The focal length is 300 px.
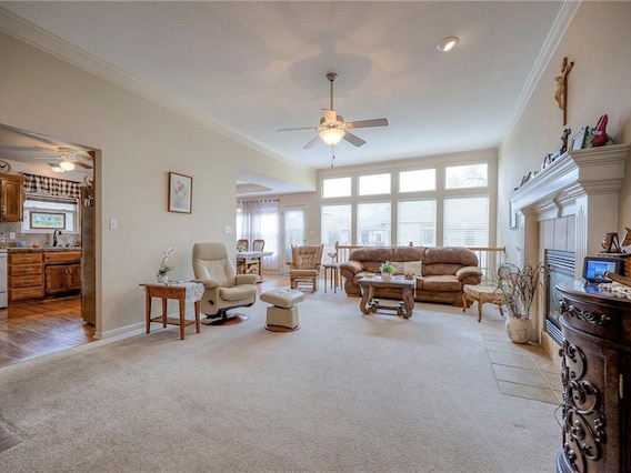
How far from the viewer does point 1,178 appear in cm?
473

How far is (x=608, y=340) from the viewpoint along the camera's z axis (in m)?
1.13

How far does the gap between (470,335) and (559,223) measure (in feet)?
4.89

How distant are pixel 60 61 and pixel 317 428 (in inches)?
153

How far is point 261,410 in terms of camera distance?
1923mm

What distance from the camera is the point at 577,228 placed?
2.25m

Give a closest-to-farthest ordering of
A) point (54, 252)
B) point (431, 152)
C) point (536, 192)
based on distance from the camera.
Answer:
point (536, 192)
point (54, 252)
point (431, 152)

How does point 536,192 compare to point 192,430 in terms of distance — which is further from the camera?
point 536,192

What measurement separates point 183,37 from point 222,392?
10.1 ft

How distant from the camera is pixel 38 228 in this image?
5465 mm

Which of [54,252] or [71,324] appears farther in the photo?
[54,252]

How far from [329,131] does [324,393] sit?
2558 millimetres

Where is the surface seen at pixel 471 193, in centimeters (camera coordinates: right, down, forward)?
(335, -93, 664)

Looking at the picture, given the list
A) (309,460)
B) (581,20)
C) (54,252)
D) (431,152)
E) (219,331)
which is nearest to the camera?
(309,460)

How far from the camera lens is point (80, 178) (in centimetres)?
599

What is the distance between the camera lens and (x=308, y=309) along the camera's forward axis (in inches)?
186

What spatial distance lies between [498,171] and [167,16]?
20.7 feet

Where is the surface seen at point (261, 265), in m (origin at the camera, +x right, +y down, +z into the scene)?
(-1.54, 0.83, 8.33)

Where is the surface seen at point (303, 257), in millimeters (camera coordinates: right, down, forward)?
(-281, 456, 6604)

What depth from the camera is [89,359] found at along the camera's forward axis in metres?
2.64

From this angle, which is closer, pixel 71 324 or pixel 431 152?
pixel 71 324

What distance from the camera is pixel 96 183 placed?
10.3 feet

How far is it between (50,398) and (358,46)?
3.83 meters
